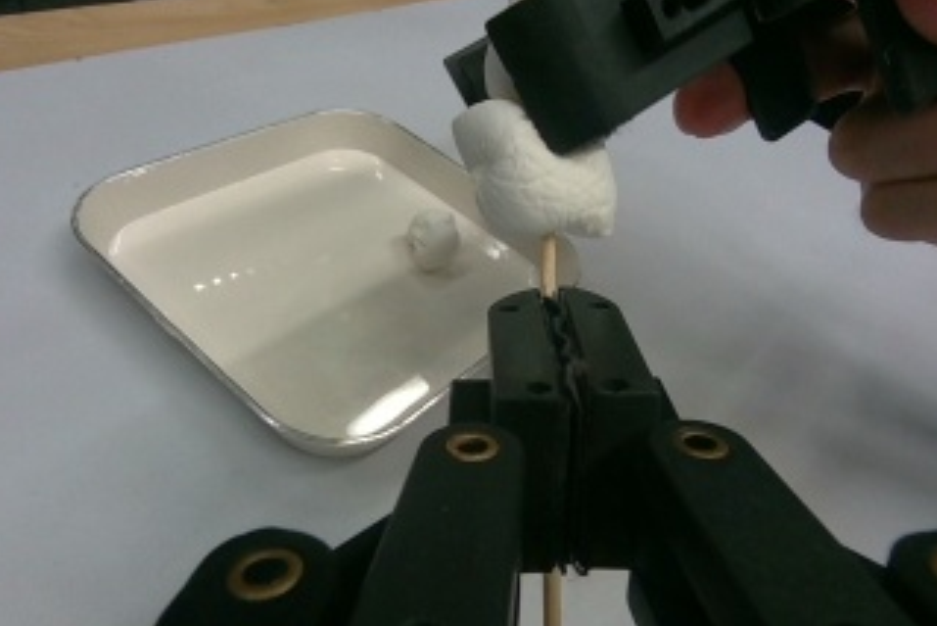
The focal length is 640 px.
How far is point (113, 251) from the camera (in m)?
0.233
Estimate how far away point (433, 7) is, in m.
0.469
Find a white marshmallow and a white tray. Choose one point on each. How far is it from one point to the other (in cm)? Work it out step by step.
White marshmallow: pixel (544, 192), depth ≈ 8.9 cm
White tray: pixel (248, 230), depth ≈ 25.8 cm
Difference in the image plane ≈ 10.7 cm
Depth difference = 25.8 − 8.9 = 16.9 cm
Straight-line distance = √(difference in the image plane² + depth difference²) = √(10.7² + 16.9²) = 20.0 cm
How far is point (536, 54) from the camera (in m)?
0.098
